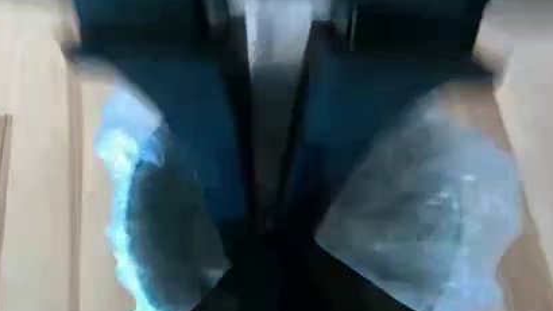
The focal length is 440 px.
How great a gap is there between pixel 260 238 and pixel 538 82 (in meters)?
0.18

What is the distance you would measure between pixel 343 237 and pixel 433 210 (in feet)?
0.08

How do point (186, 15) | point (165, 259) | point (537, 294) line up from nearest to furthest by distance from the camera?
point (186, 15) < point (165, 259) < point (537, 294)

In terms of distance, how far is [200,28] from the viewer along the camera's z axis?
0.07m

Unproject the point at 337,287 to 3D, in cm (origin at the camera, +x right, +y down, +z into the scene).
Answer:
(1.0, 2.2, 7.3)

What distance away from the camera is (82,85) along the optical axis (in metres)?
0.22

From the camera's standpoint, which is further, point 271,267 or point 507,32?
point 507,32

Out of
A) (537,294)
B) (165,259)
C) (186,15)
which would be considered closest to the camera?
(186,15)

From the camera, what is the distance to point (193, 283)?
0.10 m

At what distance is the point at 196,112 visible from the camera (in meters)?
0.08

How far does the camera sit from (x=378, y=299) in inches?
2.74

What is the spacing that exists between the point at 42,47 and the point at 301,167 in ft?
0.66

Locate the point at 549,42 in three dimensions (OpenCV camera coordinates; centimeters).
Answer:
(13.1, -5.4, 22.3)

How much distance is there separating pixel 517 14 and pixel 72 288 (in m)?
0.25

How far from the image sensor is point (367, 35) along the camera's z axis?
0.07 meters

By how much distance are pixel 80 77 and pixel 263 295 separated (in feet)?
0.64

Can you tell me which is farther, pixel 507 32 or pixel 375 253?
pixel 507 32

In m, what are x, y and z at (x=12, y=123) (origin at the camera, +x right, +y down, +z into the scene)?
(-0.135, -0.017, 0.215)

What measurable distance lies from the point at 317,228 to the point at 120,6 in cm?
6.0

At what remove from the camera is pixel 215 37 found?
0.252ft

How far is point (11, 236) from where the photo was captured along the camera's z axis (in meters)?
0.20

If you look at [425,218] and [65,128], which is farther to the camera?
[65,128]

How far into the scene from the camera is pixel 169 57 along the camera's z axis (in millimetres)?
75
